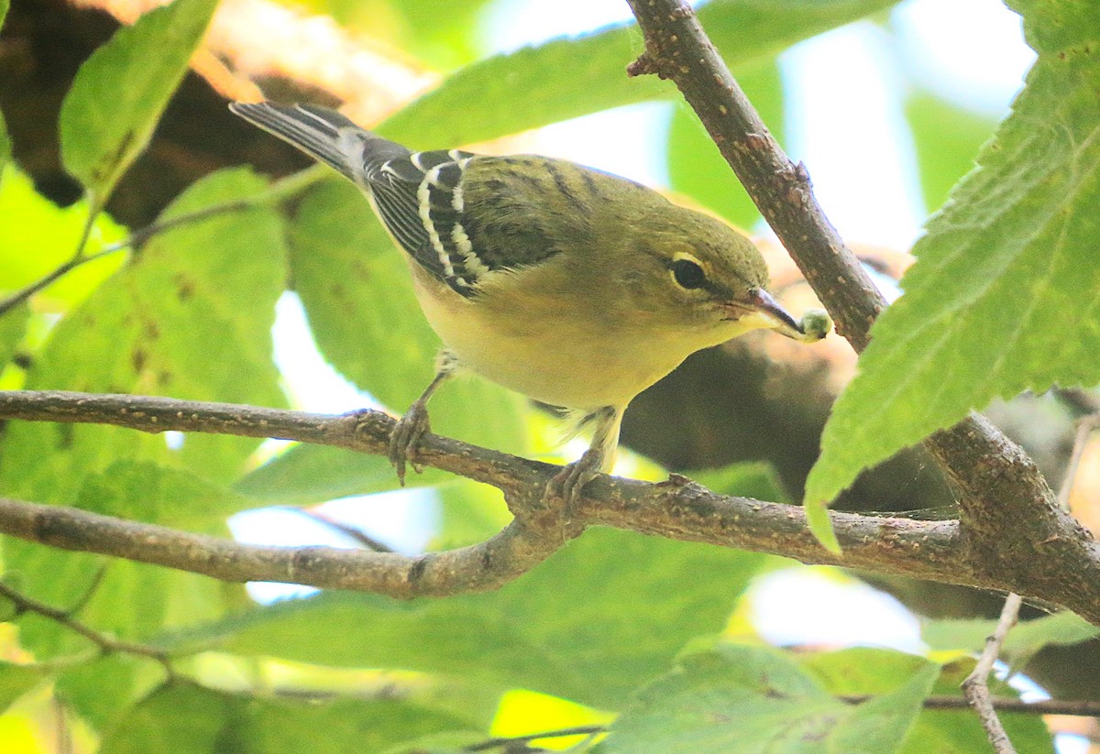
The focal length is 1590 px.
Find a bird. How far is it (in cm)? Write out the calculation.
Location: (545, 273)
Edges: (229, 105), (819, 339)
Apparent size = √((819 − 229)² + (339 − 105)²) = 635 px
True size ≈ 11.9 cm
Depth = focal length × true size / apparent size = 1590 × 11.9 / 635 = 29.8 cm
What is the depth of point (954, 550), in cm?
19.8
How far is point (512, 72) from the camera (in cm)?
25.1
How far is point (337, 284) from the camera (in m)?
0.286
